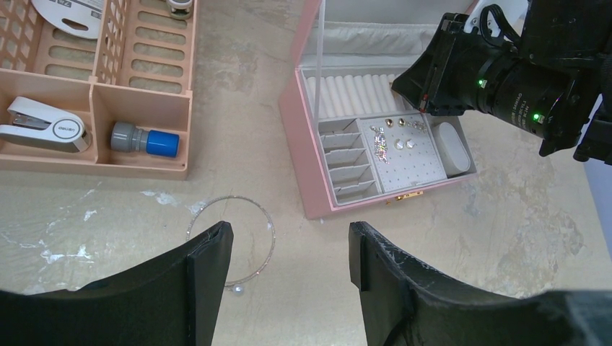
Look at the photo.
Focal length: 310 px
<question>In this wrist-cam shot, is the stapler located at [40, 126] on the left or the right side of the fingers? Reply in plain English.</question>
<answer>The stapler located at [40, 126] lies to the gripper's left.</answer>
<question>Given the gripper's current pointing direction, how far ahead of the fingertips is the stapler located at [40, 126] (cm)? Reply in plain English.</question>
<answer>The gripper's remaining advance to be level with the stapler located at [40, 126] is 14.1 cm.</answer>
